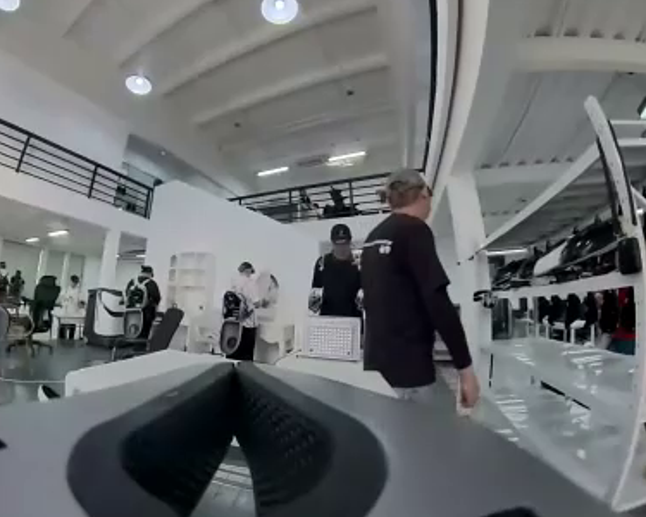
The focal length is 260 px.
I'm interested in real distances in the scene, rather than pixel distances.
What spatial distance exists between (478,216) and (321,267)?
1625mm

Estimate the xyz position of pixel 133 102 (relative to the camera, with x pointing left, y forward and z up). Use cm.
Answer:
(451.8, 467.7, 398.3)

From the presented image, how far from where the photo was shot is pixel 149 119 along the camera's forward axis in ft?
16.987

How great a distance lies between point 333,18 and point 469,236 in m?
4.564

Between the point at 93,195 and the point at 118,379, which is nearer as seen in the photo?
the point at 118,379

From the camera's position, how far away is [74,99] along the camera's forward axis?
3450 mm

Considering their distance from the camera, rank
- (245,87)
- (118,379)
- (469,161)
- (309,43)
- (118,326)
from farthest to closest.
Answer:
(245,87)
(309,43)
(118,326)
(469,161)
(118,379)

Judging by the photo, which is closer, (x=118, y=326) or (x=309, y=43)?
(x=118, y=326)

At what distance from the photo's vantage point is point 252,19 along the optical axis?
375.5 centimetres

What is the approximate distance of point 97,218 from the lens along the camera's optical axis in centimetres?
406.2

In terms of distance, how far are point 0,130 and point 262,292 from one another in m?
5.749

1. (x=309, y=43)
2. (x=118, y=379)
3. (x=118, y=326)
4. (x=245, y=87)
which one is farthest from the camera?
(x=245, y=87)

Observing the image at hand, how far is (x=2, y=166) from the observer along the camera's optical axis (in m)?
2.110

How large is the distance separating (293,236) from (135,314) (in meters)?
2.819

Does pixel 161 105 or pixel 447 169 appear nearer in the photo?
pixel 447 169

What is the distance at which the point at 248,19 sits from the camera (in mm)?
3741

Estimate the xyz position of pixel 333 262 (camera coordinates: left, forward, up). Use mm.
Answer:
(-94, 2410, -39)

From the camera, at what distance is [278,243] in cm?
419.0

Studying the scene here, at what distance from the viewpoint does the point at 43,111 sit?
2.789 metres

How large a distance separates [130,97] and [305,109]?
15.273 feet

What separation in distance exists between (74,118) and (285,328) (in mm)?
6271

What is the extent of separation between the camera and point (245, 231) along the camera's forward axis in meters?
4.390

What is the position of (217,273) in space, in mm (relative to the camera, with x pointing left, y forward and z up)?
(1841, 4391, -287)
